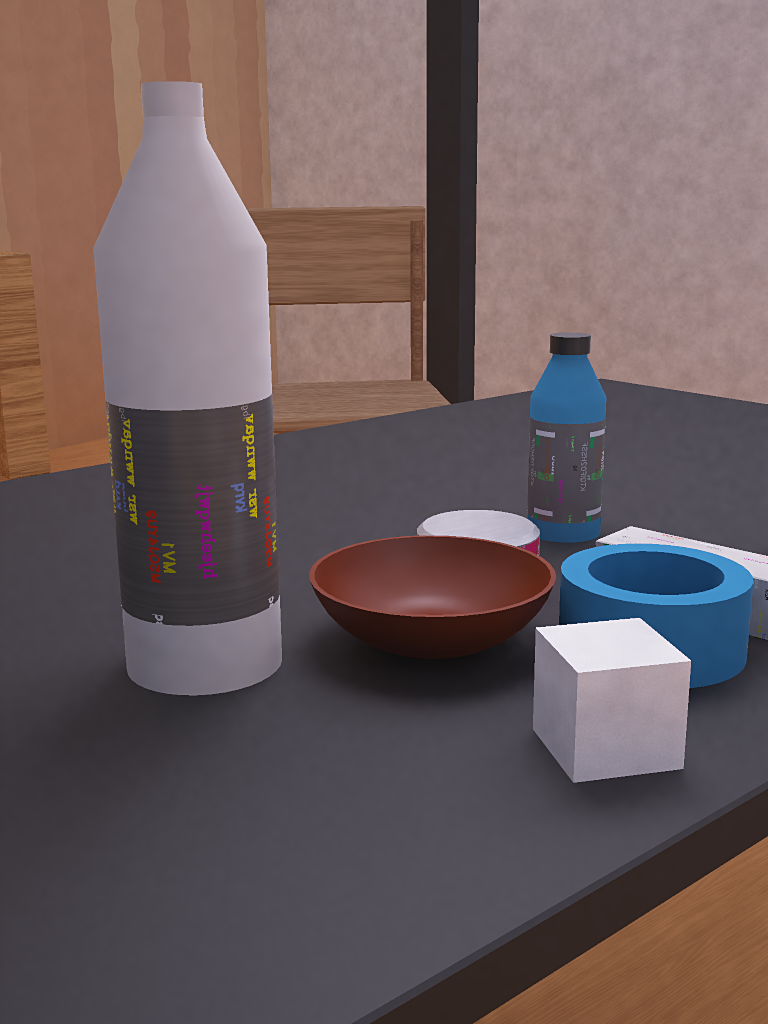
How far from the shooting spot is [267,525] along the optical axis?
1.994 feet

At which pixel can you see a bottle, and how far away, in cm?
[567, 444], 83.6 cm

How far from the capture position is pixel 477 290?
4179 mm

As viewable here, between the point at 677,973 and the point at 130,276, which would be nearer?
the point at 130,276

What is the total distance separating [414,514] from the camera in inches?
36.76

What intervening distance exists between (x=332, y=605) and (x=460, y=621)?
0.07 metres

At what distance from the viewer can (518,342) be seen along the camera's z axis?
412.1 cm

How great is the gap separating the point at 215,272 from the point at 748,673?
35.9 centimetres

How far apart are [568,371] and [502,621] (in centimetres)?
28.2

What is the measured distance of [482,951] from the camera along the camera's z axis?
0.40m

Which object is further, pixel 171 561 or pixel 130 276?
pixel 171 561

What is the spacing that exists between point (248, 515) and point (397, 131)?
3918mm

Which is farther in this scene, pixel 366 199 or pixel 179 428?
pixel 366 199

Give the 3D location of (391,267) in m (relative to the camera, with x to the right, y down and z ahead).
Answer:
(0.017, -0.550, 2.543)

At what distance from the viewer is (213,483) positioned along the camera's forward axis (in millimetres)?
576

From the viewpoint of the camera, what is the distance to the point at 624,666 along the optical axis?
19.85 inches

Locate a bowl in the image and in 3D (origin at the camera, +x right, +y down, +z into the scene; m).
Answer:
[432,589], at (0.031, 0.050, 0.724)

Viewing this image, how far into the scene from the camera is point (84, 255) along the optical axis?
401.2cm

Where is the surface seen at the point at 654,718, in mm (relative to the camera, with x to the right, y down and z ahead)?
(123, 94, 513)
